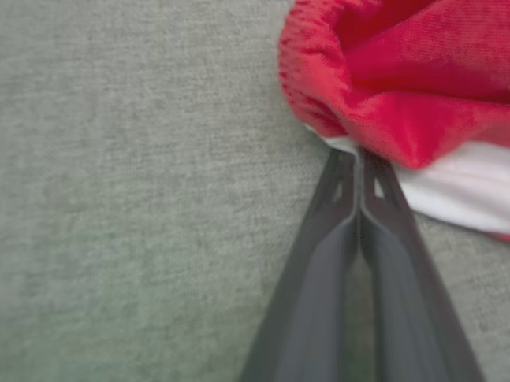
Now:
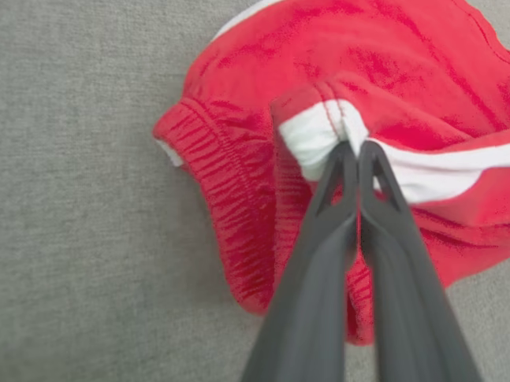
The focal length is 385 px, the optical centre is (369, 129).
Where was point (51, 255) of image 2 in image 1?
[186, 35]
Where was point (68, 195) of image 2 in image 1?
out of view
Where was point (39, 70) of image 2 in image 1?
out of view
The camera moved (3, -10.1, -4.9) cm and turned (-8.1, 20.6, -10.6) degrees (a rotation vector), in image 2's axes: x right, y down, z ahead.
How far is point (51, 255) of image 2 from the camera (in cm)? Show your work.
In image 1: (186, 35)
Lens distortion: too large to triangulate
Depth ≈ 13.3 cm
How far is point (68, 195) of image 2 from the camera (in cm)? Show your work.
In image 1: out of view, so can't triangulate
Depth ≈ 14.3 cm
